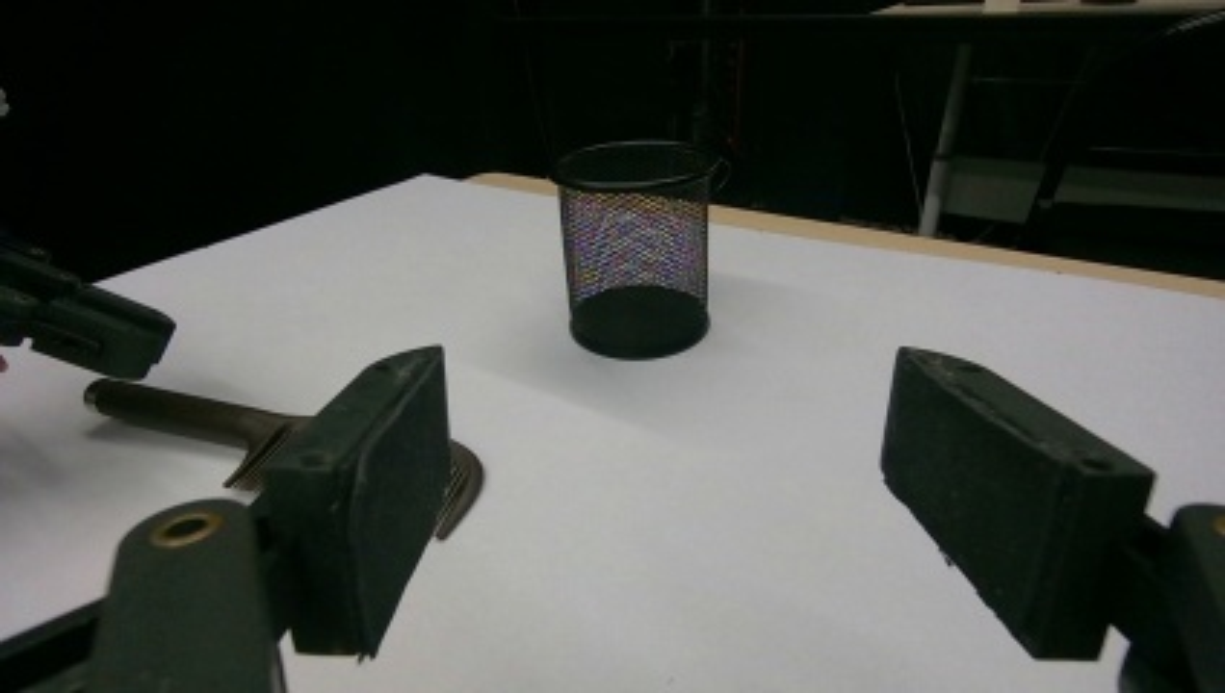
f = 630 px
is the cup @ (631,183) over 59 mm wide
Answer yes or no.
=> yes
